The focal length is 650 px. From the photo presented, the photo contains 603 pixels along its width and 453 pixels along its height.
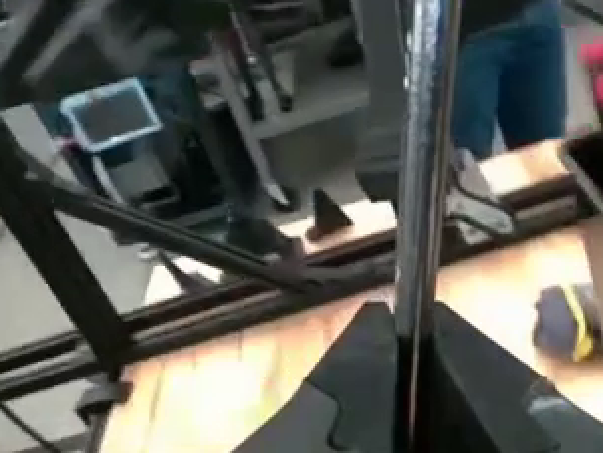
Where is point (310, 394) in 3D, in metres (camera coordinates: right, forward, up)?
(0.001, 0.071, -0.018)

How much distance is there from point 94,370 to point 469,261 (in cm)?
41.9

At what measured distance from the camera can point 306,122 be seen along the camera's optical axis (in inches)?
101.55

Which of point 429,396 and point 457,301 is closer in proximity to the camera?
point 429,396

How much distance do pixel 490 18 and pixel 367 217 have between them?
46.8 centimetres

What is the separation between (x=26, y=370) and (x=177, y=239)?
258 mm

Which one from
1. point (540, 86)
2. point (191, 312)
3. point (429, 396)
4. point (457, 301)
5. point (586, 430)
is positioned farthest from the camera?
point (540, 86)

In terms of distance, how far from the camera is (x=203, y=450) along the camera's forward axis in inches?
22.64

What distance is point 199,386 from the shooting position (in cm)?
64.8

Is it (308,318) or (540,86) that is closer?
(308,318)

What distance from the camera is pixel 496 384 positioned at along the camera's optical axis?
7.3cm

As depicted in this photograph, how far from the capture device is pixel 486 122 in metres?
1.11

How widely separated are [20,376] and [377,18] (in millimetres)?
550

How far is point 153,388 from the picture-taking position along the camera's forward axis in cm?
67.0

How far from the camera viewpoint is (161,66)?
28.2cm

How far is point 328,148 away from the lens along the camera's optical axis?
265.7cm

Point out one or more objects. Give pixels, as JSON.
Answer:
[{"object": "silver wrench", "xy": [413, 151]}]

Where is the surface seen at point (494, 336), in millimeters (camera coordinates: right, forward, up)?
(172, 559, -97)
